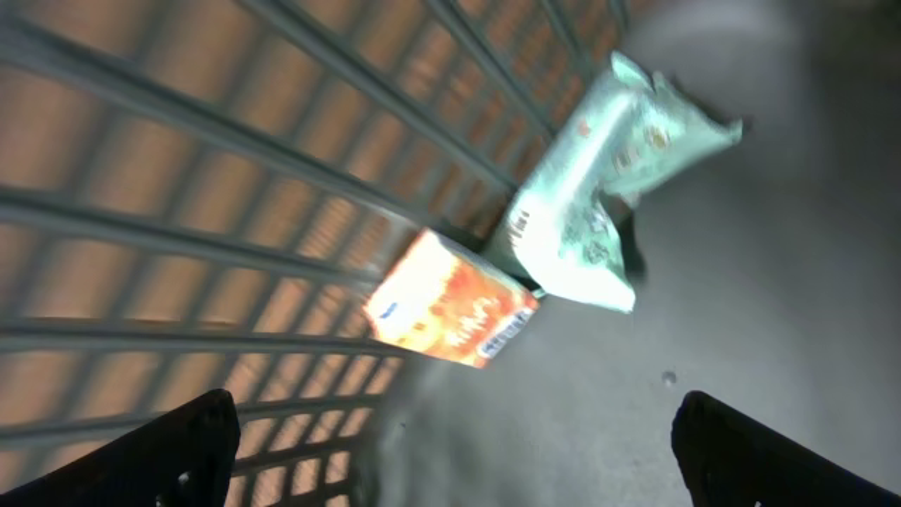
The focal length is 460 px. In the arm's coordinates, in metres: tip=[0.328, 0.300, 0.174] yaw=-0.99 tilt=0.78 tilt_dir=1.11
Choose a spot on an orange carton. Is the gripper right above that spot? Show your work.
Orange carton: pixel (448, 307)
Going straight down, the gripper lands at: (588, 375)
Offset right in the picture ≈ -0.048 m
Offset up in the picture ≈ 0.030 m
Picture right, in the arm's axes = (cos(yaw), sin(yaw)) = (cos(-0.99), sin(-0.99)) = (0.549, -0.836)
Picture up, in the arm's axes = (-sin(yaw), cos(yaw)) = (0.836, 0.549)
Move = offset right × picture right + offset up × picture up = -0.048 × (0.549, -0.836) + 0.030 × (0.836, 0.549) = (-0.001, 0.057) m
Goal = tip + move = (0.328, 0.300) + (-0.001, 0.057) = (0.327, 0.357) m
Distance to move = √((-0.001)² + 0.057²) = 0.057 m
Lined up (within 0.02 m)? 0.057 ≥ 0.02, so no
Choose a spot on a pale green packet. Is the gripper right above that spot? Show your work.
Pale green packet: pixel (637, 134)
Going straight down, the gripper lands at: (588, 375)
Offset right in the picture ≈ 0.034 m
Offset up in the picture ≈ 0.106 m
Picture right, in the arm's axes = (cos(yaw), sin(yaw)) = (cos(-0.99), sin(-0.99)) = (0.549, -0.836)
Picture up, in the arm's axes = (-sin(yaw), cos(yaw)) = (0.836, 0.549)
Move = offset right × picture right + offset up × picture up = 0.034 × (0.549, -0.836) + 0.106 × (0.836, 0.549) = (0.107, 0.030) m
Goal = tip + move = (0.328, 0.300) + (0.107, 0.030) = (0.435, 0.330) m
Distance to move = √(0.107² + 0.030²) = 0.111 m
Lined up (within 0.02 m)? 0.111 ≥ 0.02, so no
